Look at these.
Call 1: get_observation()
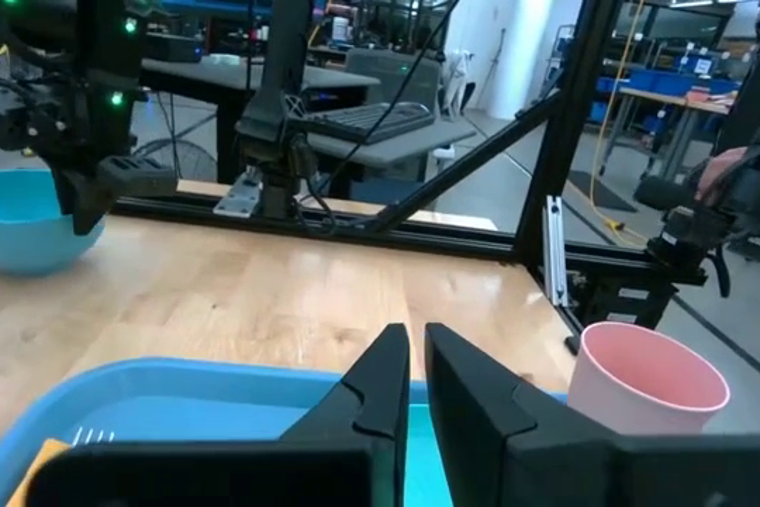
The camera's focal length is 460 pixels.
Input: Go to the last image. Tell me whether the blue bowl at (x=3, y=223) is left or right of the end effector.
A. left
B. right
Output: A
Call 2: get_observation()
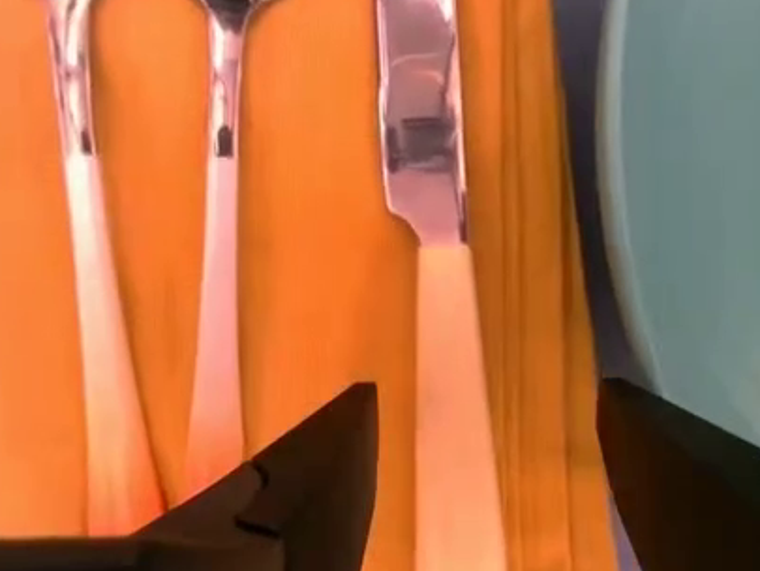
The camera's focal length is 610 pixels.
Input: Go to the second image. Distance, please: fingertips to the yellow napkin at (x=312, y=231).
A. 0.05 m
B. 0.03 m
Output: A
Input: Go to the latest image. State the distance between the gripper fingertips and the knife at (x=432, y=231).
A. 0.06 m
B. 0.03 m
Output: B
